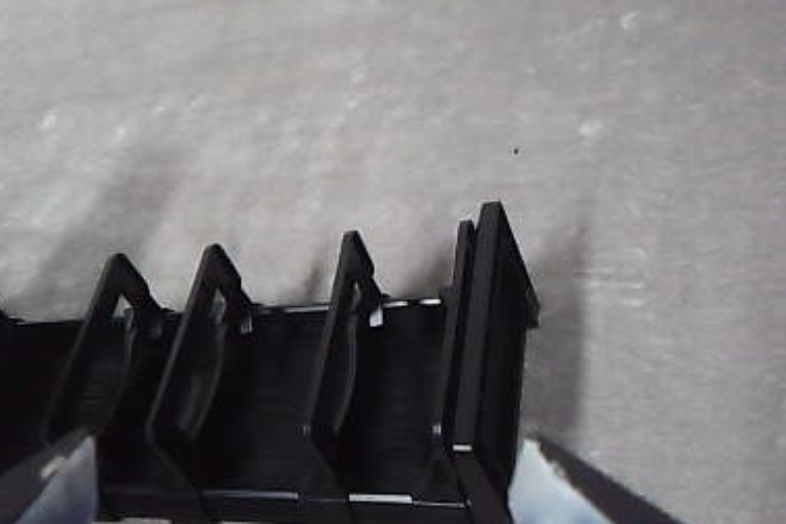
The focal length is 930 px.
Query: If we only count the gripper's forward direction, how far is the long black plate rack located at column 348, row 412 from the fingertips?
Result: 0.26 m
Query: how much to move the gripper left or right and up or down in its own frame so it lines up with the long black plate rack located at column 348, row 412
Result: right 0.02 m, down 0.14 m
